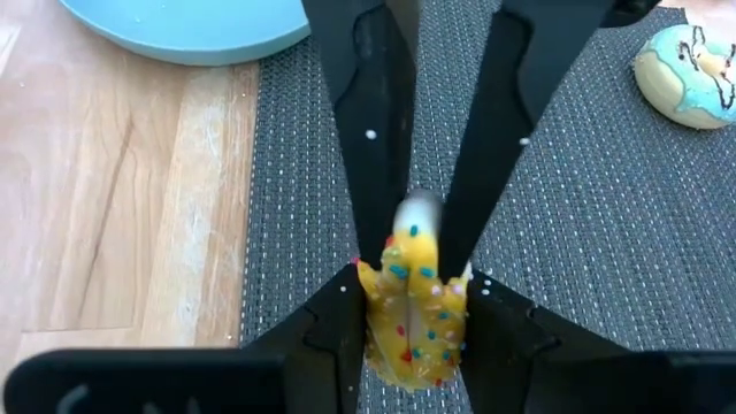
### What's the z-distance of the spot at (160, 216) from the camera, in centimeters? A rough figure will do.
Its depth is about 18cm.

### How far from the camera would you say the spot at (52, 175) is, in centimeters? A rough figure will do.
That's 18cm.

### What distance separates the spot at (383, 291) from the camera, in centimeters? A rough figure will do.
8cm from the camera.

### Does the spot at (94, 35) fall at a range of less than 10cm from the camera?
No

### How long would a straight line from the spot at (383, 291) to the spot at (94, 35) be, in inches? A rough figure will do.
10in

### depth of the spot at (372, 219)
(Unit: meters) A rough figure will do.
Somewhere near 0.07m.

